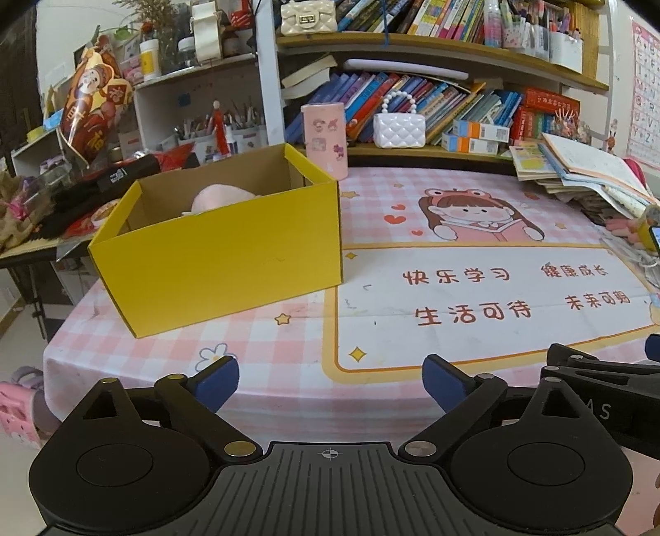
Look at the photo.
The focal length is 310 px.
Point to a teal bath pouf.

No teal bath pouf in this image

please estimate depth for the yellow cardboard box located at (218, 264)
(Unit: centimetres) Round it. Don't use digits.

Twenty-seven centimetres

Distance of point (242, 218) from the lens, in centimetres? Round it. Don't use digits.

Twenty-five centimetres

How do point (252, 255) and the pink checked table mat located at (453, 289) compare, which is closer to the camera?

Point (252, 255)

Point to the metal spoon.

No metal spoon in view

